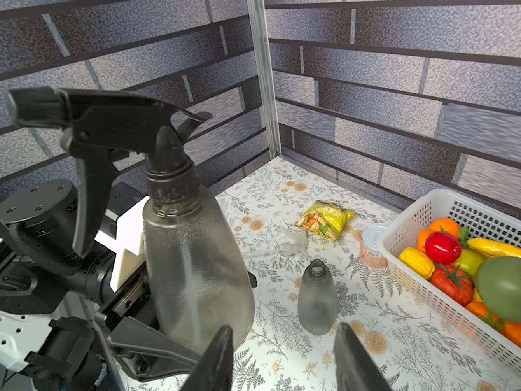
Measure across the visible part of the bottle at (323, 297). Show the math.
True size ≈ 6.9 cm
Edges: (298, 297), (337, 297)
Size in pixels = 337 - 298 = 39 px
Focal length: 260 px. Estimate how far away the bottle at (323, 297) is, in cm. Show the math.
Distance = focal length * true size / size in pixels = 260 * 6.9 / 39 = 46.0 cm
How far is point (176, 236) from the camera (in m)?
0.17
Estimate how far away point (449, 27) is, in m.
0.51
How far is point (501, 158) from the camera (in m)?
0.54
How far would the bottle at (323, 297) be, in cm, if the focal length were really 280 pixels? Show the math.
Distance = focal length * true size / size in pixels = 280 * 6.9 / 39 = 49.5 cm
